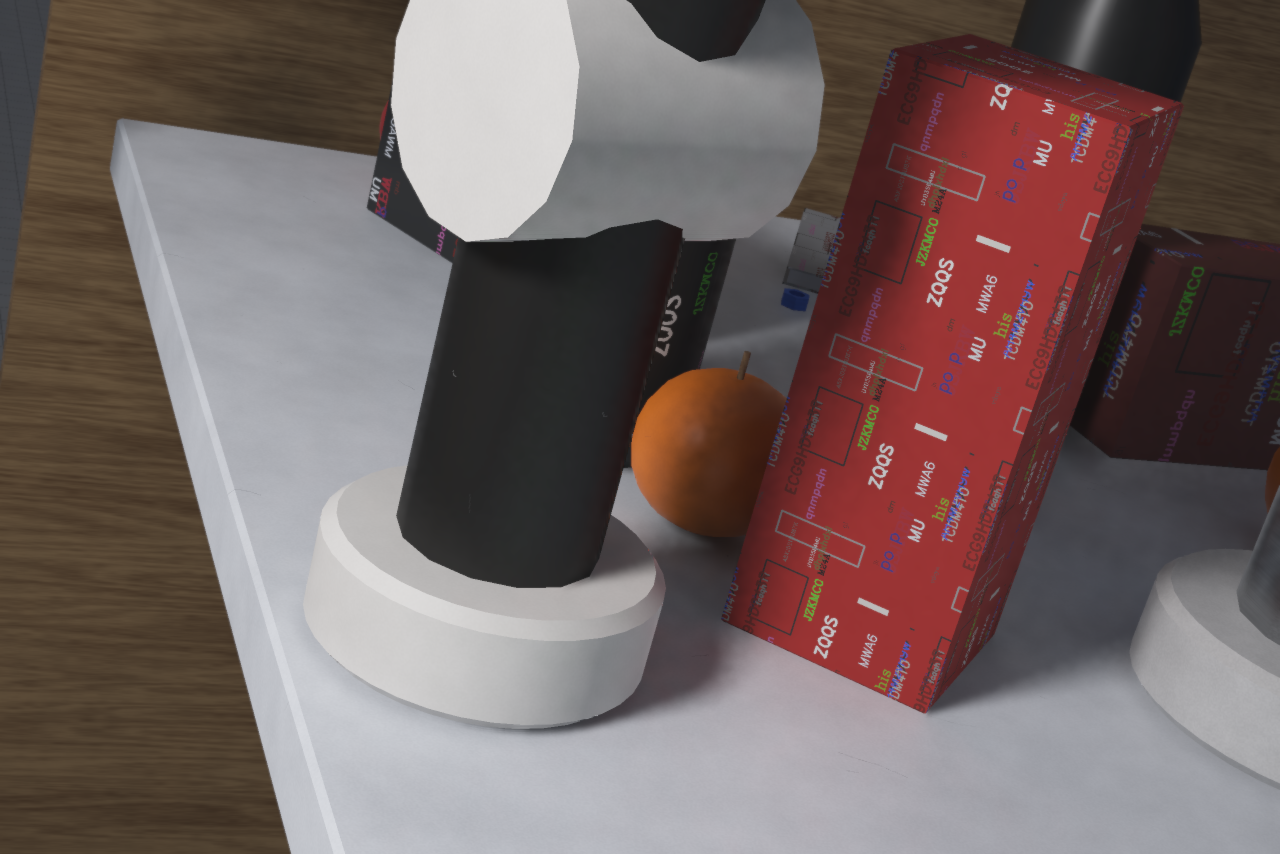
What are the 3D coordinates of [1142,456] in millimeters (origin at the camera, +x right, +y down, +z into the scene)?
(229, 13, 886)

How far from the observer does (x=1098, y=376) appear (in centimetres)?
89.0

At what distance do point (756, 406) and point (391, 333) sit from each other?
0.197 m

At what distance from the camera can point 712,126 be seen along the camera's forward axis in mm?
495

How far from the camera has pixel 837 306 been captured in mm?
589

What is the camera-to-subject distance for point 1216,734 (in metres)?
0.627

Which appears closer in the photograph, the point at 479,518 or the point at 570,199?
the point at 570,199

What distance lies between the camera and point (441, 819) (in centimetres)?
49.2

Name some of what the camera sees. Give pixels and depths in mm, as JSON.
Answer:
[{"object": "nut", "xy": [795, 299], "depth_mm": 965}]

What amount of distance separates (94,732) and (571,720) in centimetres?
106.2

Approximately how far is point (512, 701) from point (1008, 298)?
0.184m

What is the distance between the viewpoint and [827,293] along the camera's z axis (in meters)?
0.589

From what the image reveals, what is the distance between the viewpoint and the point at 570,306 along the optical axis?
0.511 metres

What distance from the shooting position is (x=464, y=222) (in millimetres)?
500

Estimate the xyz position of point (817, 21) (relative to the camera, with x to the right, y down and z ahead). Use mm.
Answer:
(132, -302, 1447)

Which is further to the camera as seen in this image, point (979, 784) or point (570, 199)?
point (979, 784)

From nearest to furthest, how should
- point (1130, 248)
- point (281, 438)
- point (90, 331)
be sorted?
point (1130, 248)
point (281, 438)
point (90, 331)

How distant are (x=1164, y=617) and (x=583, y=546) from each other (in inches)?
8.66
